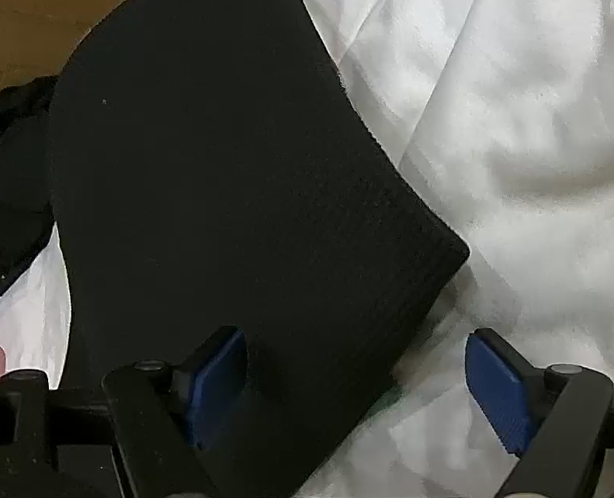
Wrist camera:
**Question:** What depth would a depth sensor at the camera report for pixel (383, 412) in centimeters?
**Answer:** 17.1 cm

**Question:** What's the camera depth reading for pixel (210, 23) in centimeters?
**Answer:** 23.9 cm

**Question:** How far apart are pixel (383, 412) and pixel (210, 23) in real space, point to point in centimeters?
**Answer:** 17.5 cm

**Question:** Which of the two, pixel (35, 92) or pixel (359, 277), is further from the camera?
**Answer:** pixel (35, 92)

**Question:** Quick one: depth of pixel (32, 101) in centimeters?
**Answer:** 58.7 cm

